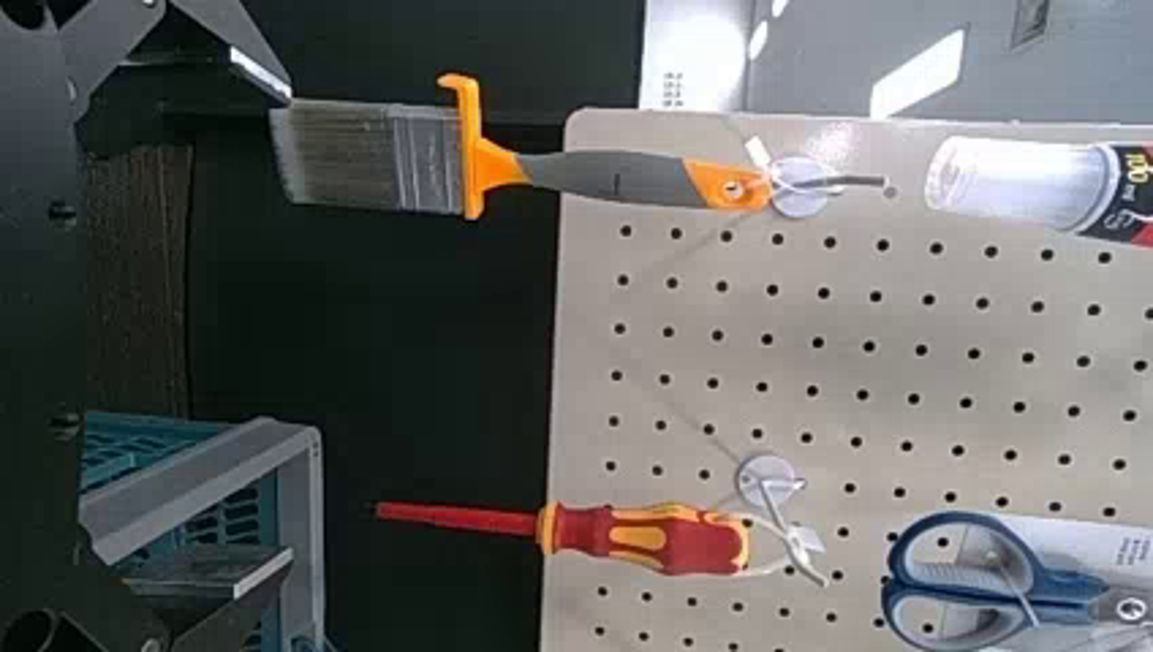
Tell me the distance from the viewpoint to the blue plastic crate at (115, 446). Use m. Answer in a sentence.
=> The camera is separated from the blue plastic crate at (115, 446) by 0.275 m.
